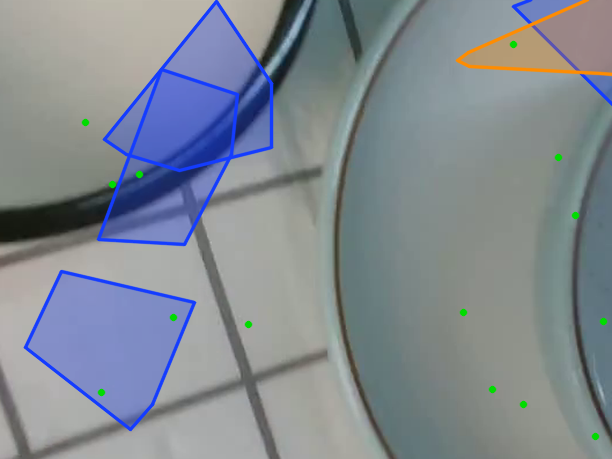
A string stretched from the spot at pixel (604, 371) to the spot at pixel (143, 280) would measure 10.6 cm.
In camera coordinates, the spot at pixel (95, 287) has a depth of 20.9 cm.
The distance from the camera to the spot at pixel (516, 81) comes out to 23.0 cm.
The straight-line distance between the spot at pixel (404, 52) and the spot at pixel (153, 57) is 5.4 cm.
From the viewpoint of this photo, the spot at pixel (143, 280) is 21.2 cm away.
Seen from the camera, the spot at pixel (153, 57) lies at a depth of 18.6 cm.
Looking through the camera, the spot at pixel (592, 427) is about 19.1 cm away.
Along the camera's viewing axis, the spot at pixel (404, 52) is 21.3 cm out.
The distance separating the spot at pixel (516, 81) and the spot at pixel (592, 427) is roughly 8.0 cm.
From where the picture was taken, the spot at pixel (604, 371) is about 23.5 cm away.
